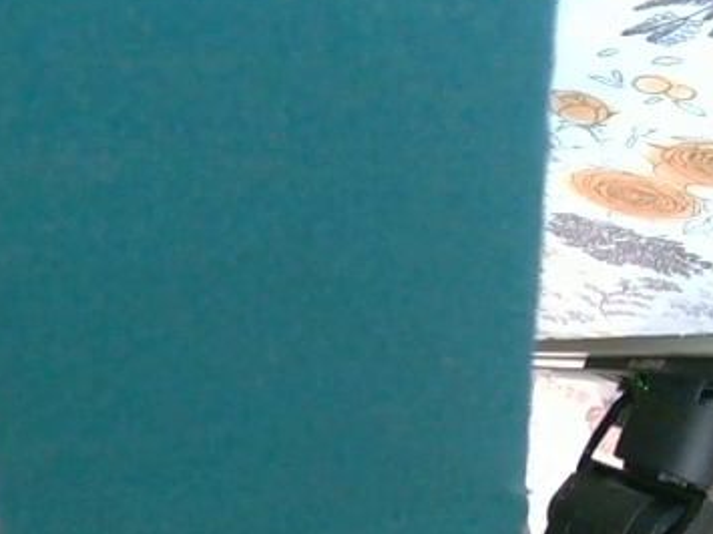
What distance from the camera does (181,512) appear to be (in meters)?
0.045

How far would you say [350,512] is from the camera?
0.048 m

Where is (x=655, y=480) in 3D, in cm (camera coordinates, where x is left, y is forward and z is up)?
(-18.8, 50.6, -13.6)

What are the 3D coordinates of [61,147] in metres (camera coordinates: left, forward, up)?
(0.016, 0.042, 0.007)

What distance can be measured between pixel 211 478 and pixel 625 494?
499 mm

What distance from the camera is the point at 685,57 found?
17.1cm

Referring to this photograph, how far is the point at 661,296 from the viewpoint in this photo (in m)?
0.364

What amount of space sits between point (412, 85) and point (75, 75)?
1.9cm

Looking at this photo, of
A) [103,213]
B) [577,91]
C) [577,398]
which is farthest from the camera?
[577,398]

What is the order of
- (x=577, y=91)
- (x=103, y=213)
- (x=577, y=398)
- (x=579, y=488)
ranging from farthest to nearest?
1. (x=577, y=398)
2. (x=579, y=488)
3. (x=577, y=91)
4. (x=103, y=213)

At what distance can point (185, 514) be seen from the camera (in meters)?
0.045

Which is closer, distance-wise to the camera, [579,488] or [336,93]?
[336,93]

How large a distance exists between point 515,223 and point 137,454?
0.088 ft

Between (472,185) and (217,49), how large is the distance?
0.017 meters

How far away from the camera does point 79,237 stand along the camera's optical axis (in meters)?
0.042

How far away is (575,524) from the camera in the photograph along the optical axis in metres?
0.499

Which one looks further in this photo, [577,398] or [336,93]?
[577,398]

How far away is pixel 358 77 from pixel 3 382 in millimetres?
27

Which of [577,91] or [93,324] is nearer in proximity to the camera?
[93,324]

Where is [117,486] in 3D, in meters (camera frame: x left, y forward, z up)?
(0.014, 0.044, -0.013)

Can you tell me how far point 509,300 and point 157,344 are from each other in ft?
0.072

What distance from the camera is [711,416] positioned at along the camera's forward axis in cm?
50.2

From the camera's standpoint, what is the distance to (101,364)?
43 mm
